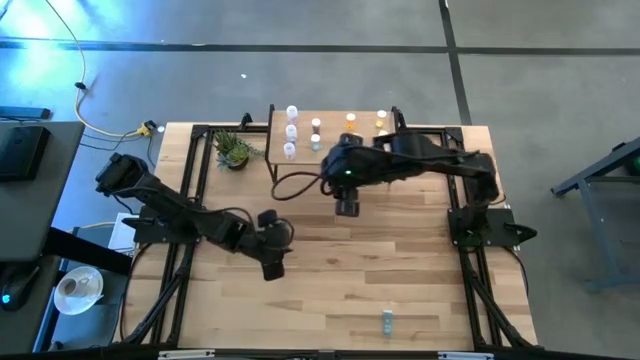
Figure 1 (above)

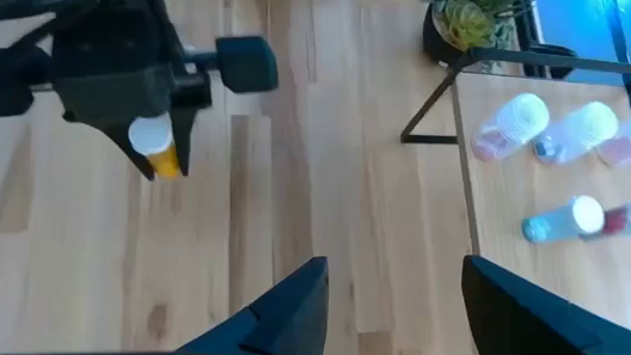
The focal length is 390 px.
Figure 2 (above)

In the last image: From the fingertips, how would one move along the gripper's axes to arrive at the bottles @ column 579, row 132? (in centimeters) Right by 15.8 centimeters, then up by 0.3 centimeters, then forward by 21.0 centimeters.
